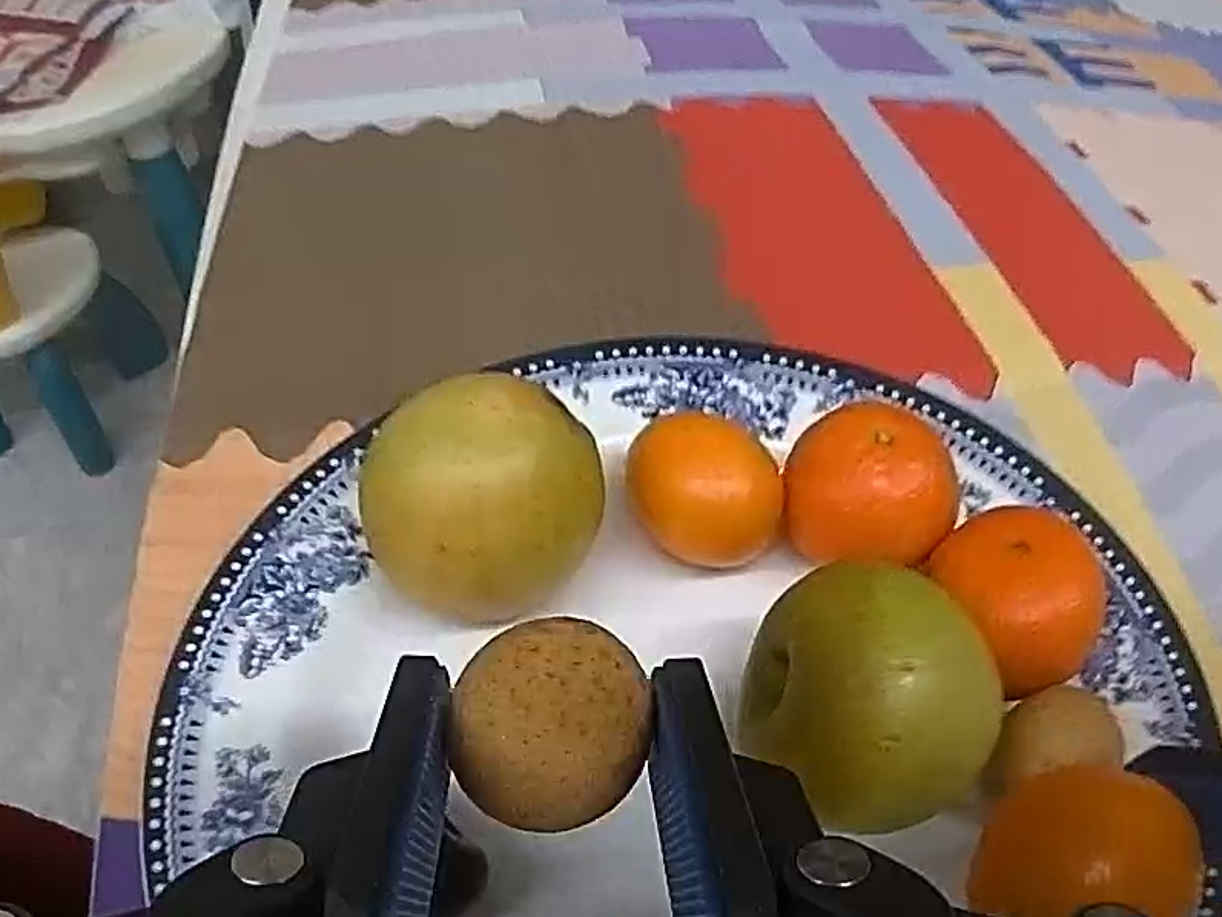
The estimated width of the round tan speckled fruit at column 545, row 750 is 0.022 metres.
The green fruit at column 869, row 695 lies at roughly 0.136 metres from the camera.
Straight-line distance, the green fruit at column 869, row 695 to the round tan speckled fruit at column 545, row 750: 0.060 metres.
